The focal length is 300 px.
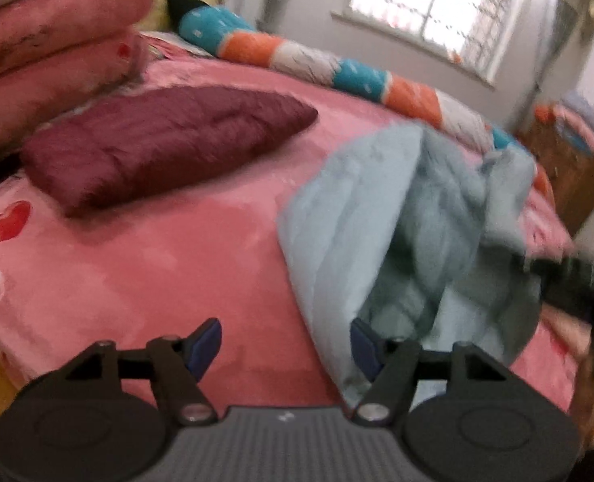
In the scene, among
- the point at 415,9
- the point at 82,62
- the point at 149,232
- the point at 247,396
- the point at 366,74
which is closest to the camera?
the point at 247,396

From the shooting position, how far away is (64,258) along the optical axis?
9.81 inches

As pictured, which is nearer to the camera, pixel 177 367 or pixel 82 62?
pixel 177 367

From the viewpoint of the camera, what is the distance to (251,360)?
0.24 metres

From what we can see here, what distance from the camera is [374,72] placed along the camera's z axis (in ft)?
3.28

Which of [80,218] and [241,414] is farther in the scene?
[80,218]

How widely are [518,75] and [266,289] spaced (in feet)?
8.80

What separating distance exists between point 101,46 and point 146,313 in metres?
0.58

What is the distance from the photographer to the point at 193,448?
0.153 ft

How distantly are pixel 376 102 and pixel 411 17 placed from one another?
5.474 feet

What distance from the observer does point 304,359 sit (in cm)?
25.1

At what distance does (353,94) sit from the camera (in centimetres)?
102.4

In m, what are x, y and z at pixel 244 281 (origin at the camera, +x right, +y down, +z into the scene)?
(-0.051, 0.040, 0.297)

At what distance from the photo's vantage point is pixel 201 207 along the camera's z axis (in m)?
0.36

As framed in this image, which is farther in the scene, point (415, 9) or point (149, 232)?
point (415, 9)

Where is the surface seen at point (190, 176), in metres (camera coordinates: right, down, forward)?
(-0.137, -0.085, 0.372)

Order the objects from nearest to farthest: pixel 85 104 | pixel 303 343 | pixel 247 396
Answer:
pixel 247 396
pixel 303 343
pixel 85 104

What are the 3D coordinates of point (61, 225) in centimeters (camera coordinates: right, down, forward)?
(-27.2, -2.2, 27.6)

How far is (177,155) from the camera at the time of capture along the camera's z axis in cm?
33.8

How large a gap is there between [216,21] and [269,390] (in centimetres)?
131.7

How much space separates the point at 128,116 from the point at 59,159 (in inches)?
4.57

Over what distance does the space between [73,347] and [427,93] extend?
4.132ft

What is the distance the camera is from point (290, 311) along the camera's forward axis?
0.28 metres
